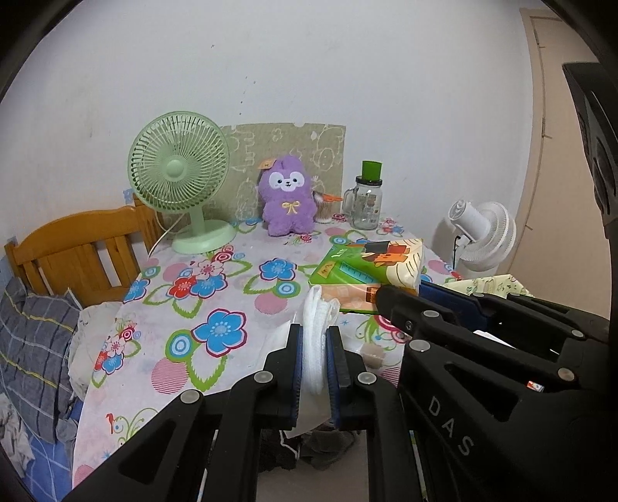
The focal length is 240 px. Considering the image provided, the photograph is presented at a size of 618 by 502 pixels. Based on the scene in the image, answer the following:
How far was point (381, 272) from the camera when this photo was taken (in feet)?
0.434

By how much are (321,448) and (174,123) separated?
522 mm

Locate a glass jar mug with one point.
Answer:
[367, 201]

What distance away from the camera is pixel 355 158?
669mm

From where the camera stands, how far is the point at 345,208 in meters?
0.651

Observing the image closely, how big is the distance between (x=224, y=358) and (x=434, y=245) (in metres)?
0.944

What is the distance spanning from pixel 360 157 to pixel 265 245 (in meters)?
0.409

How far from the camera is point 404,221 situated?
0.832 m

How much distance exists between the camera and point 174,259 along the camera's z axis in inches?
19.25

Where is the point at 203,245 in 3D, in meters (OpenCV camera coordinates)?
(-0.254, -0.057, 0.519)

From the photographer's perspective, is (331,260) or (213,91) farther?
(213,91)

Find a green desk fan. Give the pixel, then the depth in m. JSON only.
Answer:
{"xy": [180, 177], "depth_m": 0.376}

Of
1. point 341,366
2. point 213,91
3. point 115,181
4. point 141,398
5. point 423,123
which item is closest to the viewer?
point 341,366

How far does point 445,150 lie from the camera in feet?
2.309

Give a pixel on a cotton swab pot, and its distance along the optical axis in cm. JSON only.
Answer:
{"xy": [323, 208], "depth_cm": 64.8}

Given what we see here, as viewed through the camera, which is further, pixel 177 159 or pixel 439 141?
pixel 439 141

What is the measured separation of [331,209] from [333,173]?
0.125m

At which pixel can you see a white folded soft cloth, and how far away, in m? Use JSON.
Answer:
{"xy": [317, 331], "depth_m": 0.115}

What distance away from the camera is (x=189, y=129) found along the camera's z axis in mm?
342

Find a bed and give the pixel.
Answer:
[73,255]

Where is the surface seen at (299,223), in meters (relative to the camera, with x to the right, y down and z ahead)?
(-0.030, -0.115, 0.587)

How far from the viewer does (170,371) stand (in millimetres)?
255
